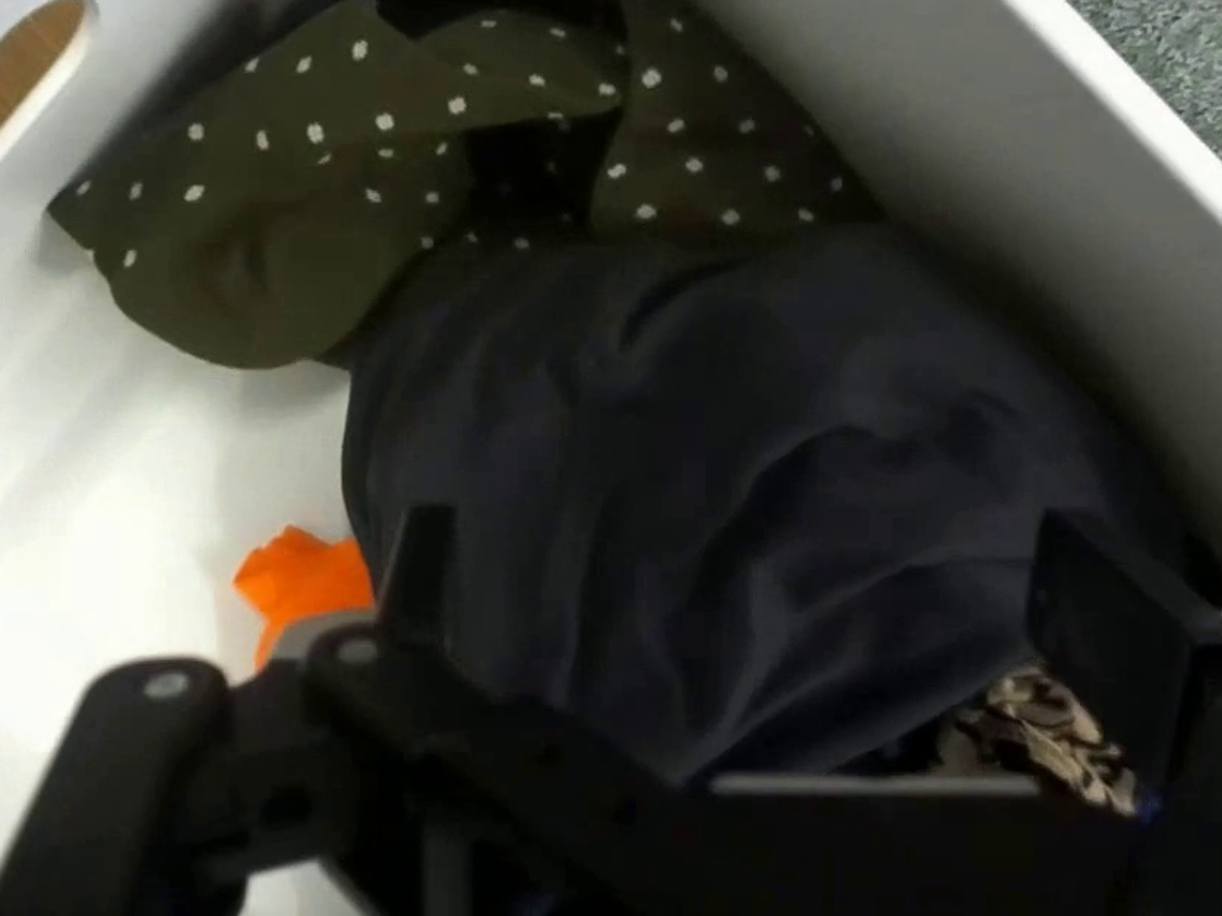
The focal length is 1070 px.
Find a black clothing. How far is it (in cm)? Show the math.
Location: (717, 447)
Endpoints: (356, 531), (1153, 482)
Span in pixels = √((1153 - 356)² + (531 - 482)²) = 799 px
Real span ≈ 18.2 cm
Distance = focal length · real span / span in pixels = 1070 · 18.2 / 799 = 24.4 cm
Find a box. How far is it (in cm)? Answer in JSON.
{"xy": [1156, 201], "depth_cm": 17.0}
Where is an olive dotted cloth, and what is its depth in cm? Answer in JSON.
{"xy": [426, 142], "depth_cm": 23.1}
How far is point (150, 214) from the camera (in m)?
0.237
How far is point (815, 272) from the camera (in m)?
0.214
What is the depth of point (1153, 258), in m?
0.185
